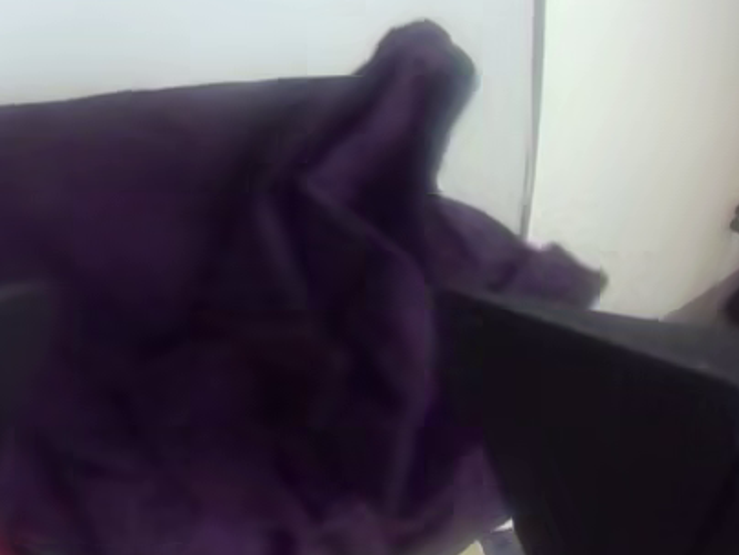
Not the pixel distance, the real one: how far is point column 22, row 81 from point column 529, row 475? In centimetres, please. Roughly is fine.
Roughly 49 centimetres.

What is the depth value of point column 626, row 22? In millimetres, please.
The depth is 654 millimetres.

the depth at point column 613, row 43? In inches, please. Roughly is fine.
Estimated at 26 inches.

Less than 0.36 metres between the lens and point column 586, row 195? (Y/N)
N

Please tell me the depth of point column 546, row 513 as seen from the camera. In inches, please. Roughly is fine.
Roughly 3 inches from the viewpoint.

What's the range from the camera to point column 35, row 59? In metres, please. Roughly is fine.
Approximately 0.43 metres.

